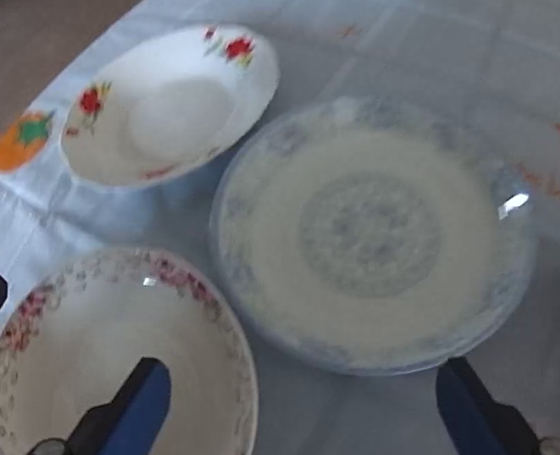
**Question:** Find the depth of the spot at pixel 23,57.
**Answer:** 219.5 cm

**Question:** Judging by depth only, is the spot at pixel 316,96 nearer to the viewer than the spot at pixel 141,297? Answer yes or no.
**Answer:** No

**Question:** Need the closer of the spot at pixel 474,175 and the spot at pixel 558,325 to the camera.
**Answer:** The spot at pixel 558,325

